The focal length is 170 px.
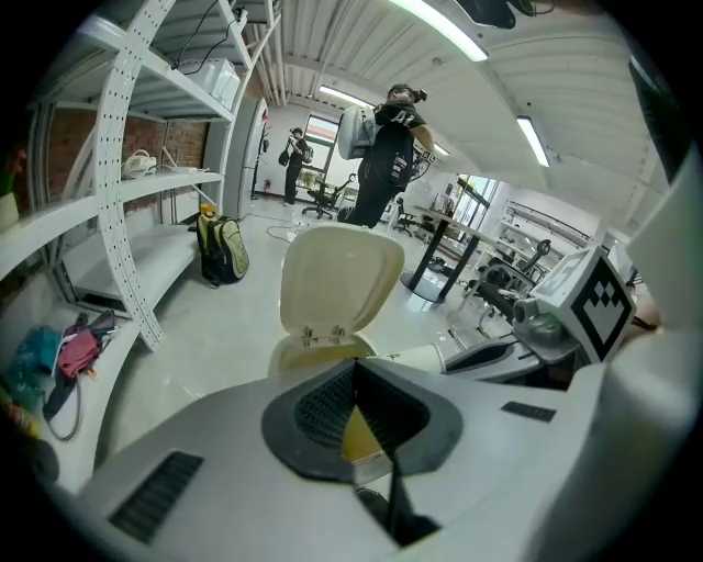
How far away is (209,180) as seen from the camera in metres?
0.73

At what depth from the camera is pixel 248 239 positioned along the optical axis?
4.706 ft

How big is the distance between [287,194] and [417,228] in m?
3.97

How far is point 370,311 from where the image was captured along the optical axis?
321mm

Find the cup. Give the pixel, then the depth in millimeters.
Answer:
(413, 358), 155 millimeters

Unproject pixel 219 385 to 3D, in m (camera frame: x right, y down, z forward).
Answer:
(-0.479, 0.386, 0.439)

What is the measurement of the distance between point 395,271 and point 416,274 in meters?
1.40

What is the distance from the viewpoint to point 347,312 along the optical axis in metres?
0.32

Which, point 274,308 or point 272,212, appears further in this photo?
point 272,212

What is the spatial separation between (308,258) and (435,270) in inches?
105.34

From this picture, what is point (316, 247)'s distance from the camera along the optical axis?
7.87 inches

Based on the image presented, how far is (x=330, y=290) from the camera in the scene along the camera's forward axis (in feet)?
0.87

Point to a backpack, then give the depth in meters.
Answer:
(222,248), 0.776 meters

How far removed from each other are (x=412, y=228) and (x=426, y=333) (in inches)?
183.13

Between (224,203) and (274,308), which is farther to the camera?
(224,203)

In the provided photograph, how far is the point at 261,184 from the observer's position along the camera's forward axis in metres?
3.66

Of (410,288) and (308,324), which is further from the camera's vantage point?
(410,288)

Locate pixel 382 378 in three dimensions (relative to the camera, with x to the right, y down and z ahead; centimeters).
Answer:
(1.6, 5.0, 7.6)

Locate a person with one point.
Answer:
[385, 153]

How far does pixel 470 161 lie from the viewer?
316.8cm
